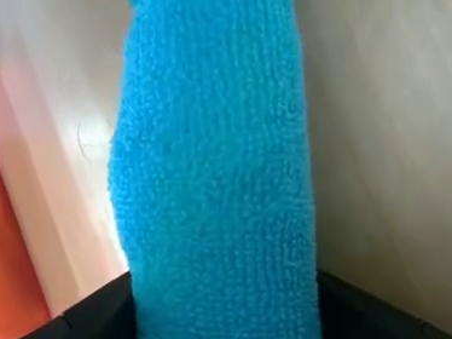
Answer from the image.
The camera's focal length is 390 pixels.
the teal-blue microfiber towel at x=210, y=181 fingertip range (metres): 0.039
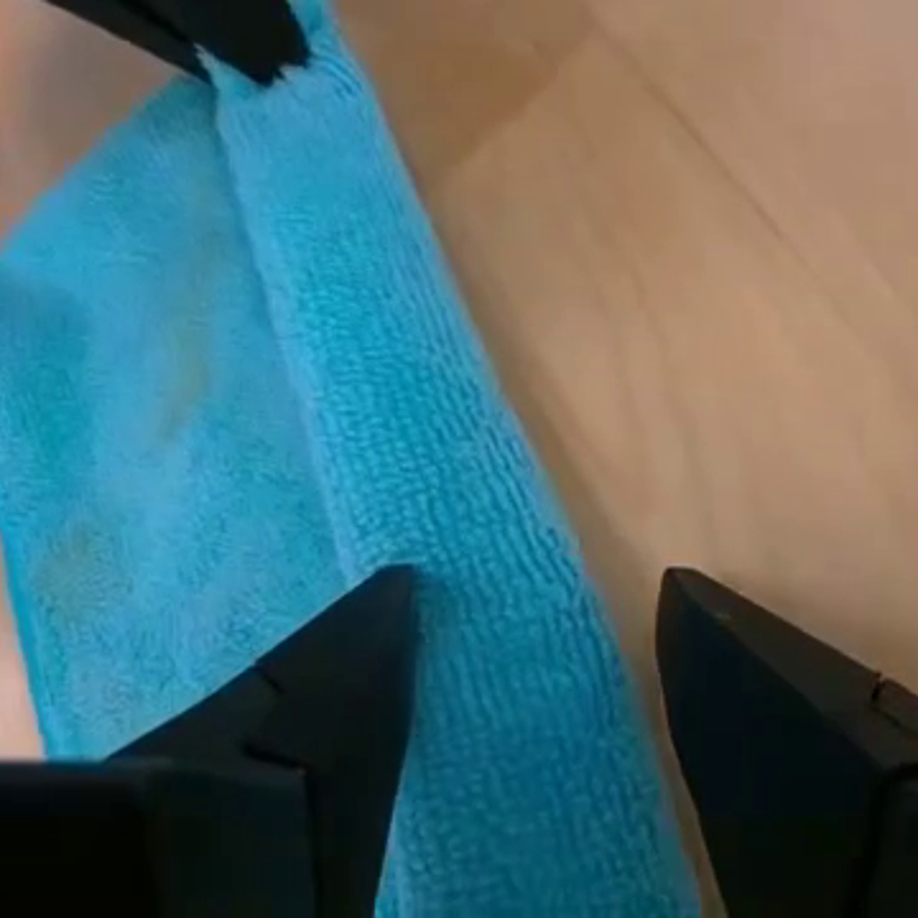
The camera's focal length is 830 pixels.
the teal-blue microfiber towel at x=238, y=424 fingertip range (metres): 0.082
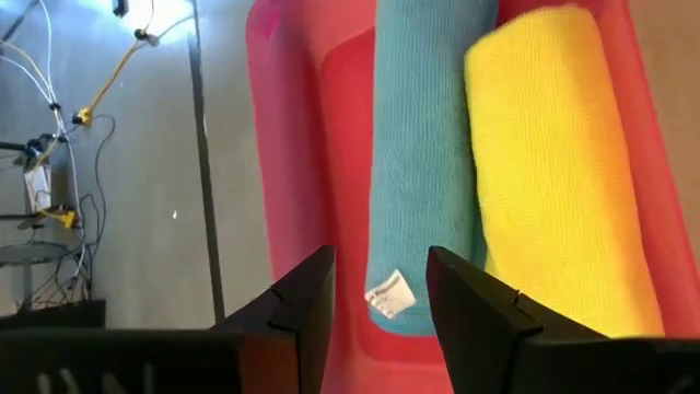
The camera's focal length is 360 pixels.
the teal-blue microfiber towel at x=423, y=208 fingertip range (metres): 0.082
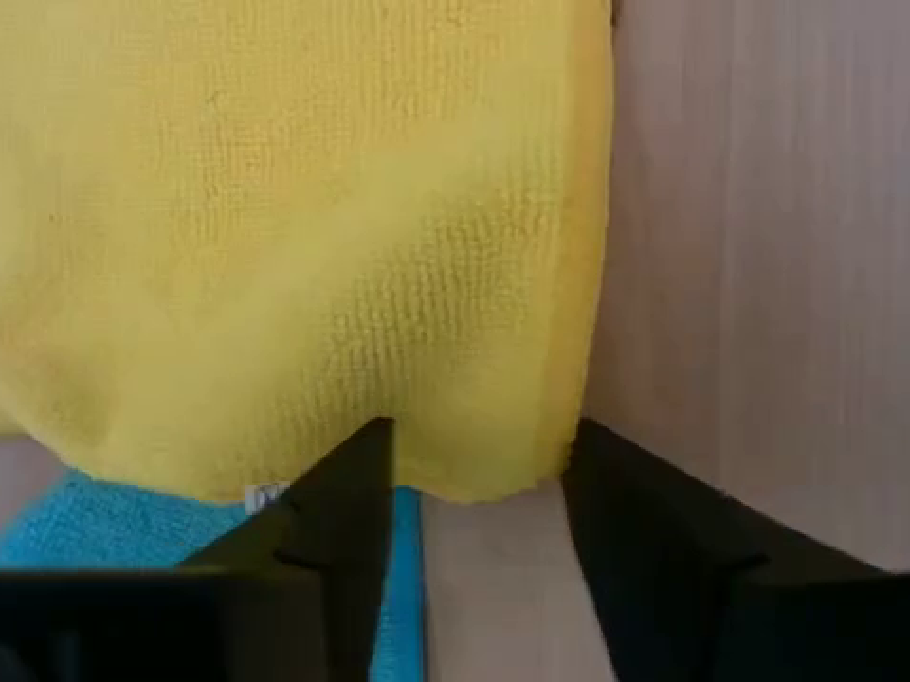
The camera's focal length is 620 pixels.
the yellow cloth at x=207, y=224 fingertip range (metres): 0.065
